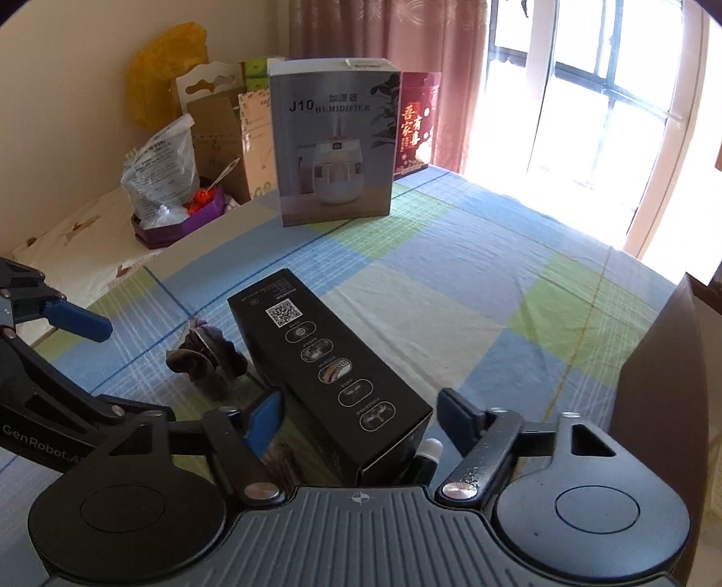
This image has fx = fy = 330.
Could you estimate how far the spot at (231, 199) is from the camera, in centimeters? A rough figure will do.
About 101 centimeters.

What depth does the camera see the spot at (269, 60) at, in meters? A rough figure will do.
It's 0.96 meters away.

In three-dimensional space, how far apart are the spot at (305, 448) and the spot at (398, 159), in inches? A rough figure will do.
The distance is about 16 inches.

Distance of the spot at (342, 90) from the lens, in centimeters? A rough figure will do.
Depth: 28 centimeters.

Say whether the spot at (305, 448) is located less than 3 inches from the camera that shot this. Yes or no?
no

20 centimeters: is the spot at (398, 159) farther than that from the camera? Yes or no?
yes

